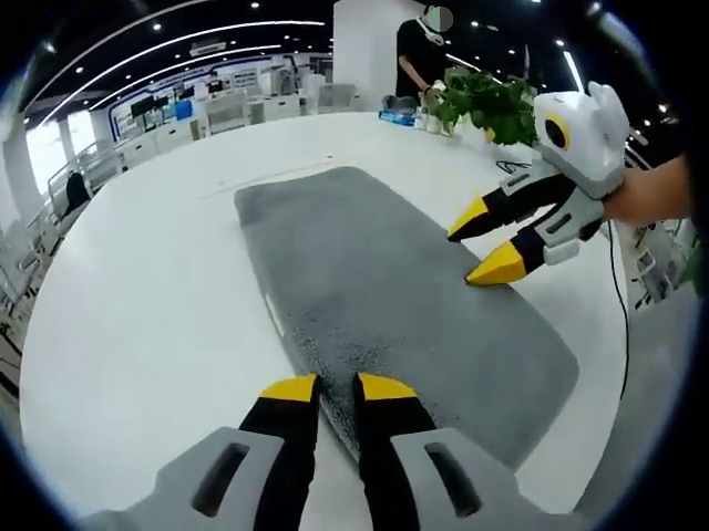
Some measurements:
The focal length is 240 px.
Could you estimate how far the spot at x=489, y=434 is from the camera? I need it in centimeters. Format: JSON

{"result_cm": 8.9}

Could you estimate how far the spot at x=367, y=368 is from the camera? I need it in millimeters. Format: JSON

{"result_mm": 122}

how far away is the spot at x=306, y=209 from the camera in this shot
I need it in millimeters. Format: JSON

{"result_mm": 230}

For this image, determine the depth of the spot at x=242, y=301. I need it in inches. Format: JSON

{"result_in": 6.9}

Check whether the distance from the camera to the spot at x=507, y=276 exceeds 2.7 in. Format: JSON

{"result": true}

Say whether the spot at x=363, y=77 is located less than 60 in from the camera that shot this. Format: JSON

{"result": false}

